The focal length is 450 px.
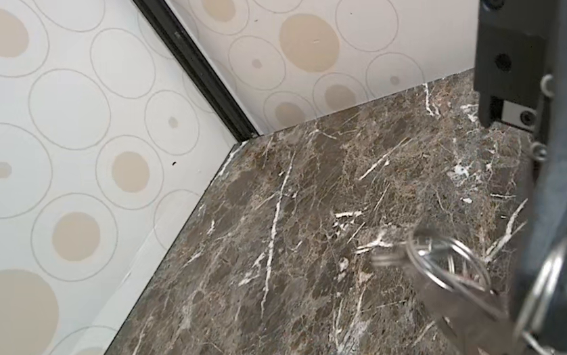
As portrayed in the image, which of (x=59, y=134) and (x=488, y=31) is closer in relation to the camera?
(x=488, y=31)

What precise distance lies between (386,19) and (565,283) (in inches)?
27.04

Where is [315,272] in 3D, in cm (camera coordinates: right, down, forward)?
(4.0, 9.6, 51.8)

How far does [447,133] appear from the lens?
1.779 ft

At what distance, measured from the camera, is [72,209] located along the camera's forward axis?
27.51 inches

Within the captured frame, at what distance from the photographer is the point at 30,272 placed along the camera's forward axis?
650mm

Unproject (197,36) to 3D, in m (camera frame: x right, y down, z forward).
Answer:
(-0.139, -0.233, 0.855)

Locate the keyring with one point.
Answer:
(540, 286)

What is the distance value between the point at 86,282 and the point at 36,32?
310 millimetres

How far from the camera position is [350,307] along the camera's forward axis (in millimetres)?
454

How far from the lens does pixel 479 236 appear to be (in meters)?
0.411

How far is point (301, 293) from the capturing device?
511 millimetres

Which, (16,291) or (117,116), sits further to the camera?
(117,116)

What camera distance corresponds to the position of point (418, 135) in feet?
1.888

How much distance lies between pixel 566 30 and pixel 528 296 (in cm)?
6.0

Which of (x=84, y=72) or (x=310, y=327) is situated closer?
(x=310, y=327)

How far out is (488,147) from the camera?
0.482 m

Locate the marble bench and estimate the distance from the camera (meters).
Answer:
(268,209), 0.665 meters

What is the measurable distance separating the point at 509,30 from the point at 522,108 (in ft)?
0.107
